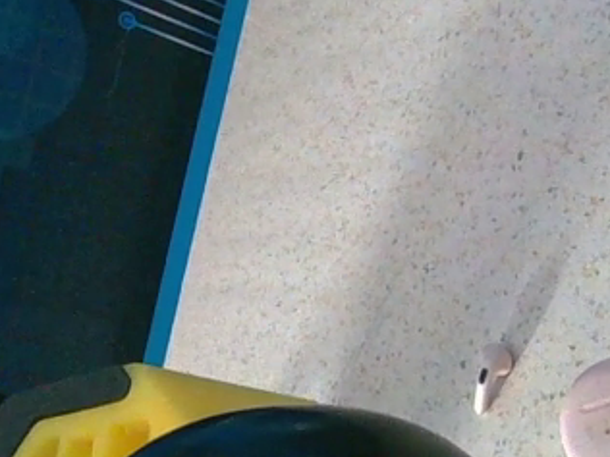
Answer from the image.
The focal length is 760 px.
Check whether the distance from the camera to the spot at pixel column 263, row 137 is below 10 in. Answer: No
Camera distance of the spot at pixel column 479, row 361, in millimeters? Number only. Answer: 355
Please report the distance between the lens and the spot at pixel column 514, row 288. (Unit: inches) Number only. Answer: 13.8
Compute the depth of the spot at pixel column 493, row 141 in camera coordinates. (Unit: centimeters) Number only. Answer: 39.2
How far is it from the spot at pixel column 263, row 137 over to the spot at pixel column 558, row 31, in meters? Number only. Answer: 0.304
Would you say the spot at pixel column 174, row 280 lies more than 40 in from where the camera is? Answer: No
